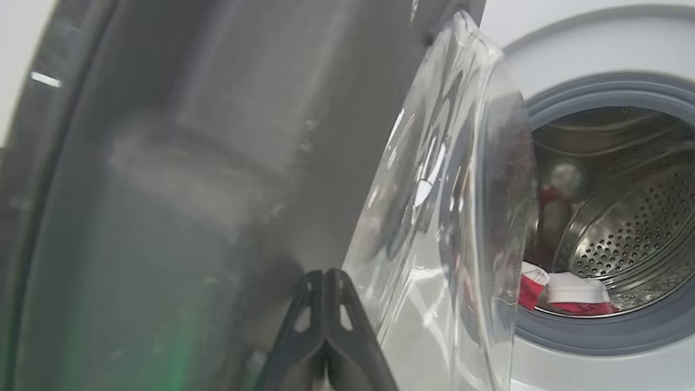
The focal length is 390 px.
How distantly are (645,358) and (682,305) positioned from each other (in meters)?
0.080

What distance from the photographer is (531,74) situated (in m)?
0.442

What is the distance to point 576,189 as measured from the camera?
764mm

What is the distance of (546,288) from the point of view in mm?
573

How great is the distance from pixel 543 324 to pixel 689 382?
171mm

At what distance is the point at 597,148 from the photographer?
0.707m

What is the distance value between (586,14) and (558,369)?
1.427ft

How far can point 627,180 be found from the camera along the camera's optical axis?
2.315 ft

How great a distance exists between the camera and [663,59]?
0.398 meters

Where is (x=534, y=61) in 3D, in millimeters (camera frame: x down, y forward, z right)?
(-145, 436, 202)

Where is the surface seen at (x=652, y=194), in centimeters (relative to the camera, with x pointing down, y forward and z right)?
(-0.1, 68.6, 52.7)

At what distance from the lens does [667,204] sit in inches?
26.10

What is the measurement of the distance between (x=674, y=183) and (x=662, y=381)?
35.3 cm

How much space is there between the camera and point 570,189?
2.505 feet

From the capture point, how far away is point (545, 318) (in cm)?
54.0

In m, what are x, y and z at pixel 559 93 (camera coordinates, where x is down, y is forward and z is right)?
(-0.111, 0.439, 0.231)
